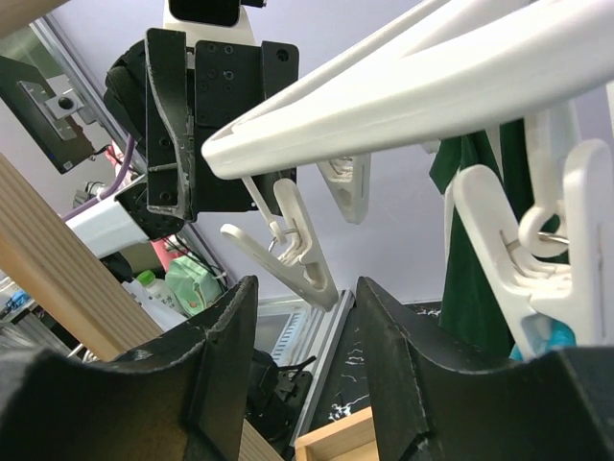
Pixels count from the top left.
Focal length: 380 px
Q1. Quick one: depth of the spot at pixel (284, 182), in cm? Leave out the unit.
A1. 16.4

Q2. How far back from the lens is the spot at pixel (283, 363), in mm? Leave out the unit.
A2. 708

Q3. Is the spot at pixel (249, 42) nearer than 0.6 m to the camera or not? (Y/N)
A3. Y

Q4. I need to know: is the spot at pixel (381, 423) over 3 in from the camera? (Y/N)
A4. Y

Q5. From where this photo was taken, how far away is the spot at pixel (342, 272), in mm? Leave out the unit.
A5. 785

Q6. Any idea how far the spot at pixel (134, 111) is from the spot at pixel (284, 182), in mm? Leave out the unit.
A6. 193

